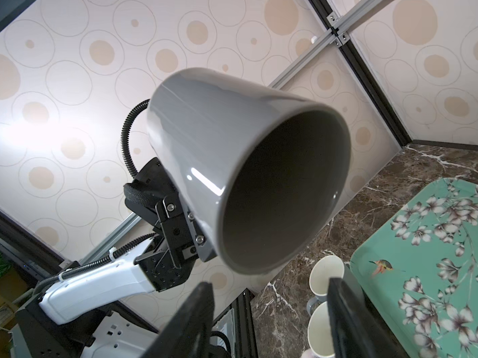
Query: To back off from the green tray at x=444, y=301, should the gripper slide right or left?
Result: left
Query: Would the fingertips end up short of the white mug at x=319, y=332 if the gripper moved forward exactly 200 mm? Return a boolean.
Result: false
Query: Judging by the photo, are the gripper fingertips left of the white mug at x=319, y=332 or right of it?
Result: left
Query: If the gripper has to avoid the green tray at x=444, y=301, which way should it move vertically in the image, up or down?
Result: up
